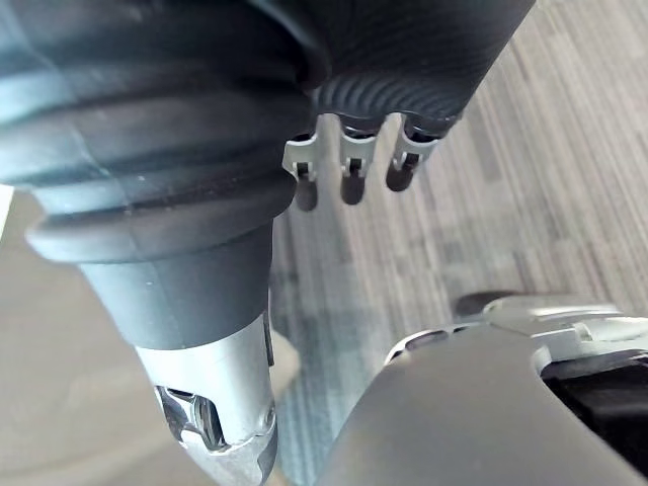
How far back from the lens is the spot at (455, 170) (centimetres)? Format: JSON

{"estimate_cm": 59.9}

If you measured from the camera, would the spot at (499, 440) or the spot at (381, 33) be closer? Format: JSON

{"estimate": "spot at (381, 33)"}

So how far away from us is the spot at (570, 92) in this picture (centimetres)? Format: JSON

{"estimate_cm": 56.6}

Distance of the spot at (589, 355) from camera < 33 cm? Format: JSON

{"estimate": true}

